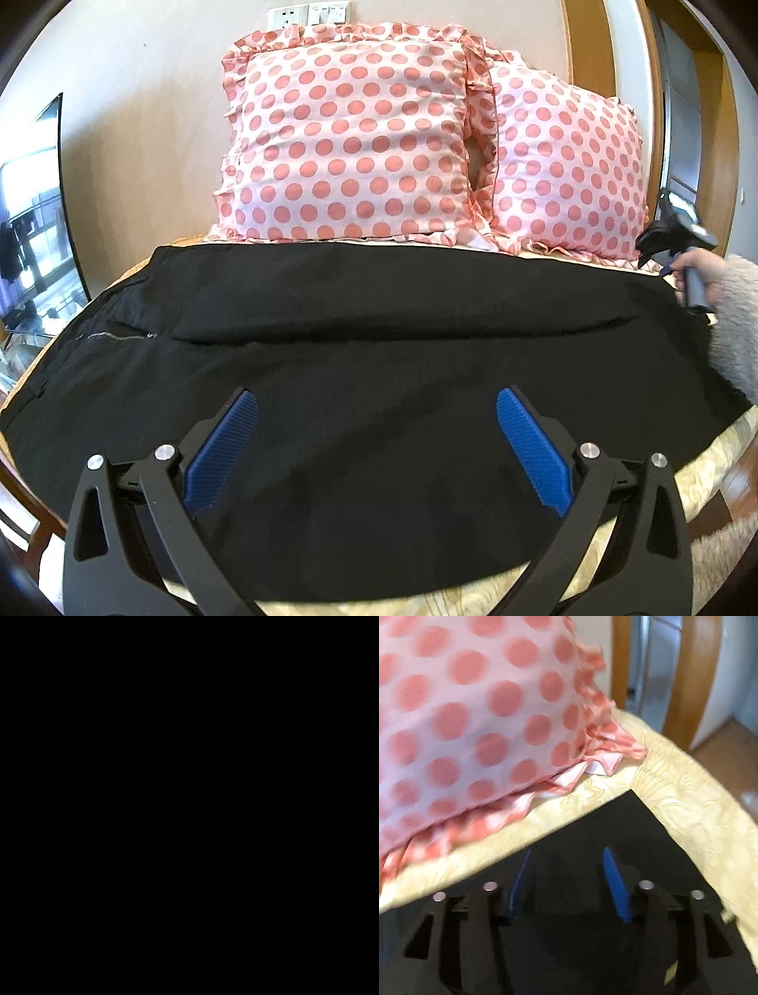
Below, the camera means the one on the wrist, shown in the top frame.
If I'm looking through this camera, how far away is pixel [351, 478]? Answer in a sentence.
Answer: In camera coordinates, pixel [351, 478] has a depth of 0.129 m.
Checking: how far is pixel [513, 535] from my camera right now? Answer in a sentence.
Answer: Pixel [513, 535] appears at a camera distance of 0.097 m.
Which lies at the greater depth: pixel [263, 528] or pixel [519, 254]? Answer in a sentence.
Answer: As for pixel [263, 528] and pixel [519, 254], the farther away is pixel [519, 254].
